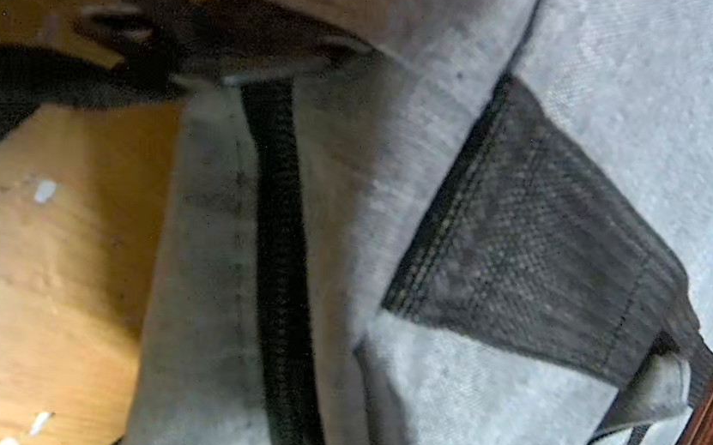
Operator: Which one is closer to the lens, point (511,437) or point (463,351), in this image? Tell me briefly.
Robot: Point (511,437) and point (463,351) differ in depth, and the closer of them is point (463,351).
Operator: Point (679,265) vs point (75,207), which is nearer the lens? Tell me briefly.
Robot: Of point (679,265) and point (75,207), the camera is closer to point (75,207).
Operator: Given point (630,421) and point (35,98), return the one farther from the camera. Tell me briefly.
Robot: Out of point (630,421) and point (35,98), the one further from the camera is point (630,421).
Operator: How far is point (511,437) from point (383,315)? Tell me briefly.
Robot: The distance of point (511,437) from point (383,315) is about 0.063 metres.
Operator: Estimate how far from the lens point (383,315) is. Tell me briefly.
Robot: The depth of point (383,315) is 0.089 metres.
